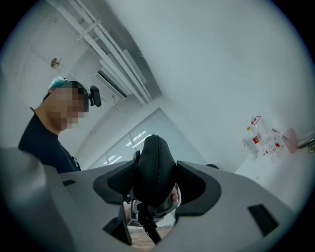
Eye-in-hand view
Question: Please tell me the depth of the surface at (204, 139) as seen from the camera.
Answer: 121.1 cm

Question: How far does the camera sit from the surface at (201, 118)?
Answer: 96.6 cm

Question: What's the depth of the surface at (95, 115) in this frame?
Answer: 215.7 cm

Question: What's the depth to the surface at (184, 79)?
Answer: 71.8 cm

